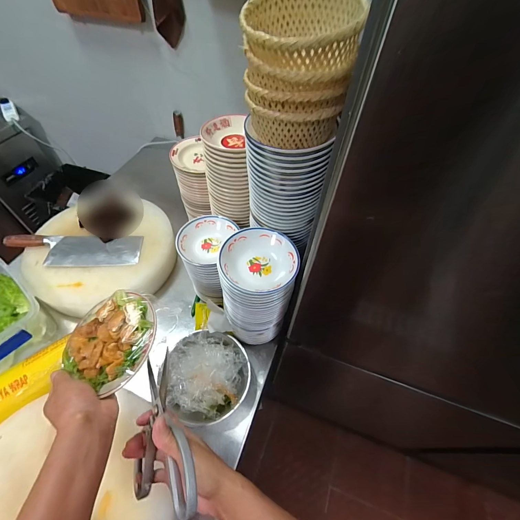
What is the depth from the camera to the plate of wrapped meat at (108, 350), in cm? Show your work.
Opposite edges: (147, 297), (82, 381)
True size parallel to the image plane ≈ 15.1 cm
Size in pixels = sqrt((147 - 82)^2 + (381 - 297)^2) = 106 px
Focal length ≈ 270 px
Distance from the camera = focal length * true size / size in pixels = 270 * 15.1 / 106 = 38.5 cm
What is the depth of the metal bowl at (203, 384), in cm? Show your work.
Opposite edges: (207, 330), (207, 425)
True size parallel to the image plane ≈ 20.5 cm
Size in pixels = 425 - 330 = 95 px
Distance from the camera = focal length * true size / size in pixels = 270 * 20.5 / 95 = 58.3 cm
